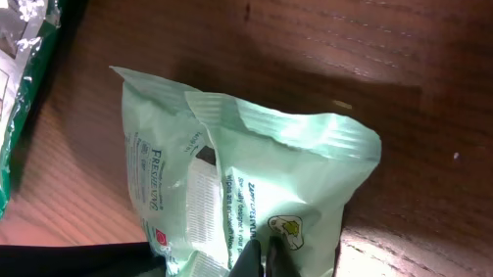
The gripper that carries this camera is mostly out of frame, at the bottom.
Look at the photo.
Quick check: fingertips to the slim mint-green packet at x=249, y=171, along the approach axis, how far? About 0.3 in
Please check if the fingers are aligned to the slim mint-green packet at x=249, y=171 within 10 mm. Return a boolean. False
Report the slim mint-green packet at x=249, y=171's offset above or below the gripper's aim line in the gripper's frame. Up 1.1 in
